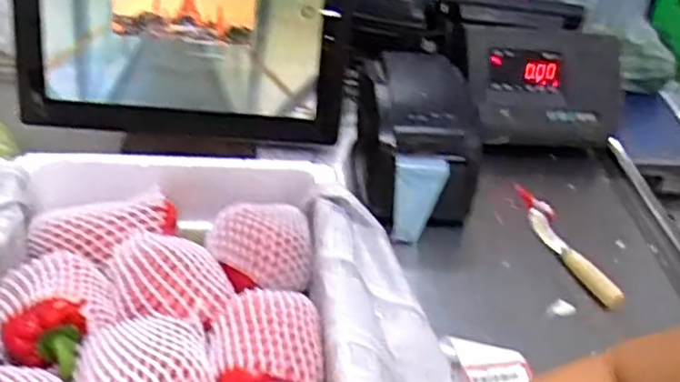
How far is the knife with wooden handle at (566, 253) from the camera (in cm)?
88.5
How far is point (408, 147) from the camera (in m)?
0.850
